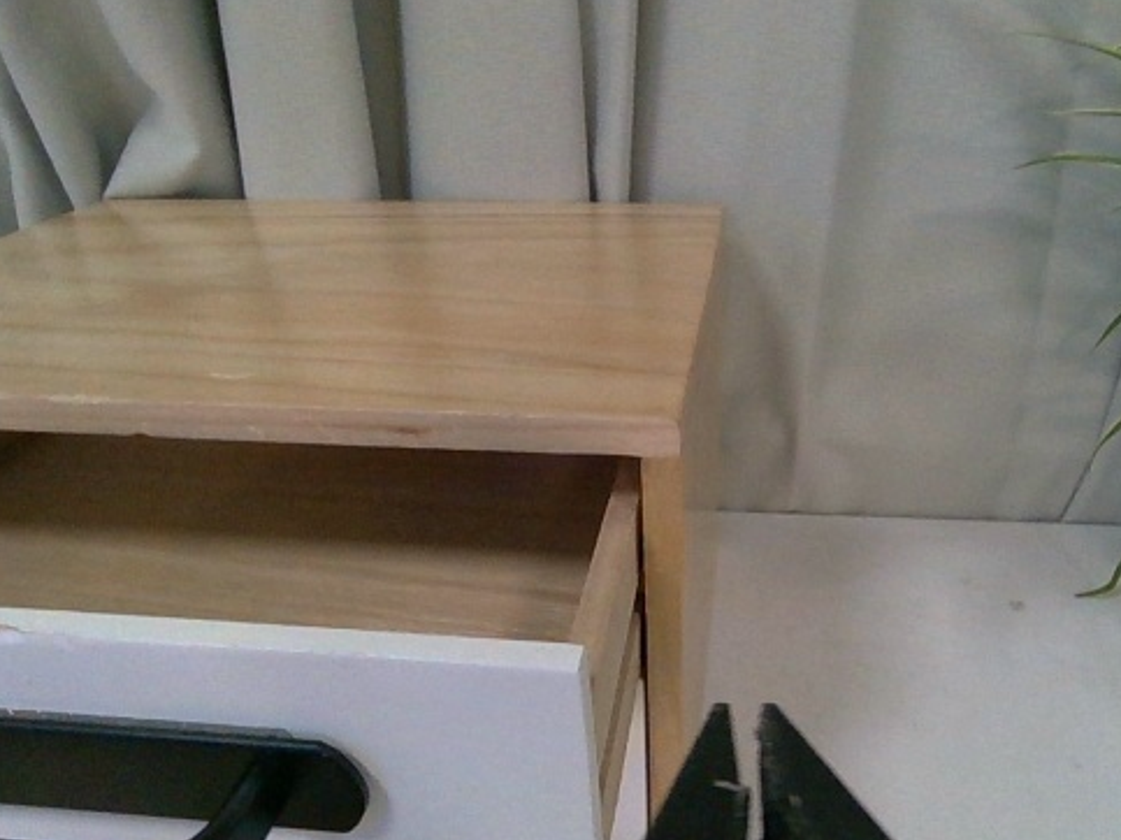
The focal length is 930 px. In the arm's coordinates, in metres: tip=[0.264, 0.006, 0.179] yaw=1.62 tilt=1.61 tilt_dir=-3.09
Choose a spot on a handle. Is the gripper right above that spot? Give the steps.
Handle: pixel (140, 799)
Spot straight below the gripper: below the picture
Error right in the picture ≈ -0.130 m
Error up in the picture ≈ 0.081 m
Picture right, in the arm's axes = (cos(yaw), sin(yaw)) = (cos(1.62), sin(1.62)) = (-0.049, 0.999)
Picture up, in the arm's axes = (-sin(yaw), cos(yaw)) = (-0.999, -0.049)
Move = error right × picture right + error up × picture up = -0.130 × (-0.049, 0.999) + 0.081 × (-0.999, -0.049) = (-0.075, -0.134) m
Goal = tip + move = (0.264, 0.006) + (-0.075, -0.134) = (0.189, -0.128) m
Distance to move = √((-0.075)² + (-0.134)²) = 0.154 m
Lined up (within 0.02 m)? 0.154 ≥ 0.02, so no
